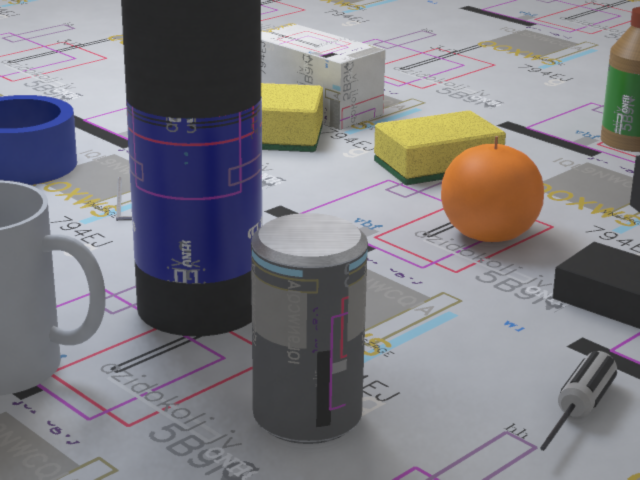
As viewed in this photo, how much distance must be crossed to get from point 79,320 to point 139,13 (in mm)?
225

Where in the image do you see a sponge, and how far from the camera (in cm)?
(430, 144), 111.1 cm

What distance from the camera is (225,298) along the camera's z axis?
0.87 m

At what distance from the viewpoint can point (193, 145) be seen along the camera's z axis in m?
0.82

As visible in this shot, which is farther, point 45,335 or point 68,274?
point 68,274

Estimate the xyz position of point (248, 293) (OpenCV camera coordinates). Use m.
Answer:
(-0.048, 0.036, 0.883)

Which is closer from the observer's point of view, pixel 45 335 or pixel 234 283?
pixel 45 335

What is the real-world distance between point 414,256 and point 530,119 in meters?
0.34

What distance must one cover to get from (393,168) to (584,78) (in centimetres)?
35.3

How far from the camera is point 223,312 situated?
2.866 feet

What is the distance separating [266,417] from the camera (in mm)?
763

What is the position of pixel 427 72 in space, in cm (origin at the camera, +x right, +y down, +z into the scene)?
(11.6, -18.0, 140.3)

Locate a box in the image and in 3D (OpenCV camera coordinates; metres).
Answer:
(328, 69), at (0.008, -0.160, 1.223)

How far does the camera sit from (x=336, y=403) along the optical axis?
0.75 metres

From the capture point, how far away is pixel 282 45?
49.52 inches

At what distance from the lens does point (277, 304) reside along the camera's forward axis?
72.5 cm

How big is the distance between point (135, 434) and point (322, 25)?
88.3 centimetres

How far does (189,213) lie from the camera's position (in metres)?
0.84

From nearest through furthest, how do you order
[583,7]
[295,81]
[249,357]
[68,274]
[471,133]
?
[249,357] → [68,274] → [471,133] → [295,81] → [583,7]
